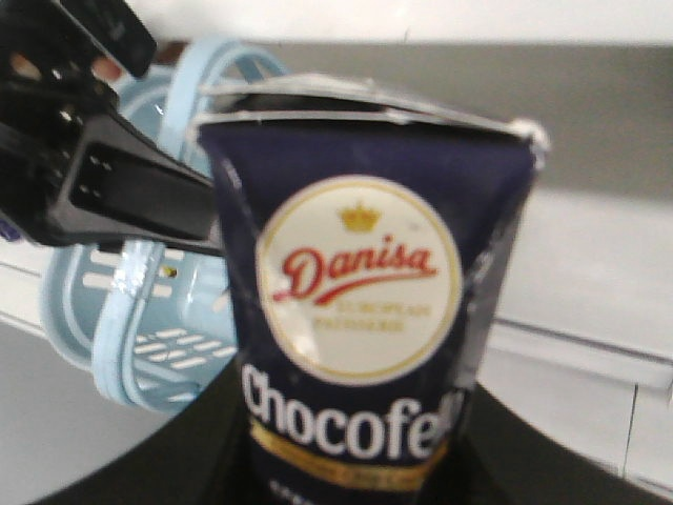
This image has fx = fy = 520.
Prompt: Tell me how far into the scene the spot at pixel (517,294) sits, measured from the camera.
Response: It's about 43.3 centimeters away.

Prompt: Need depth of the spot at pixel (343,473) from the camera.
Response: About 7.4 centimeters.

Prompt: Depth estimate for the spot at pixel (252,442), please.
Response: About 7.6 centimeters from the camera.

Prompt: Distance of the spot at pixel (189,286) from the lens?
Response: Looks like 47.2 centimeters.

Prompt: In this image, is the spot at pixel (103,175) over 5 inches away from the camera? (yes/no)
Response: Yes

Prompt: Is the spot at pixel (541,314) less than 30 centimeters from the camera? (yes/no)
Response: No

